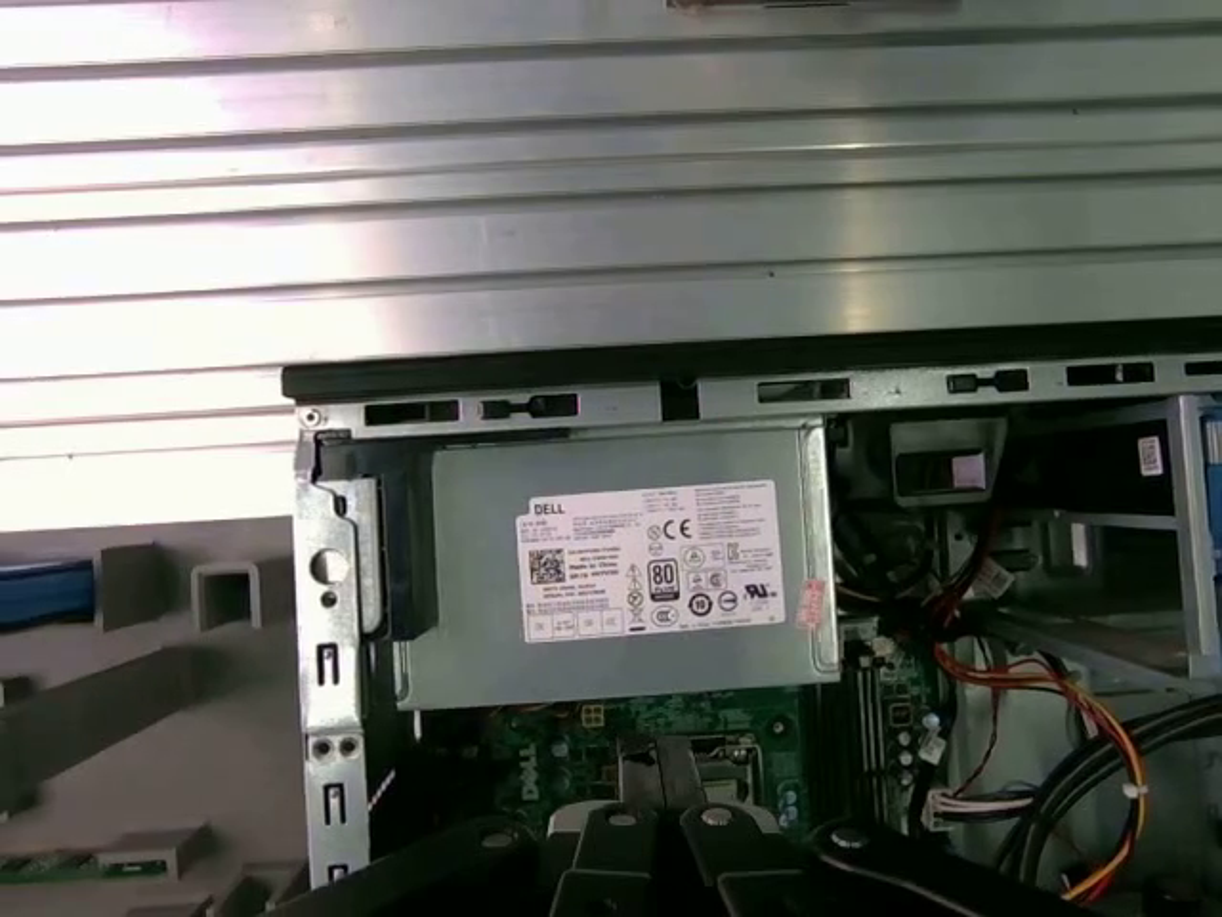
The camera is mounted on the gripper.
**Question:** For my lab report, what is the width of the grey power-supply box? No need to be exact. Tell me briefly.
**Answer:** Probably around 3 inches.

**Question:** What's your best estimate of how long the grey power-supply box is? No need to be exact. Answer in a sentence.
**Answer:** I'd guess 5 inches.

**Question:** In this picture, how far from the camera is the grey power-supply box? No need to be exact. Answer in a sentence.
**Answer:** Its depth is about 9 inches.

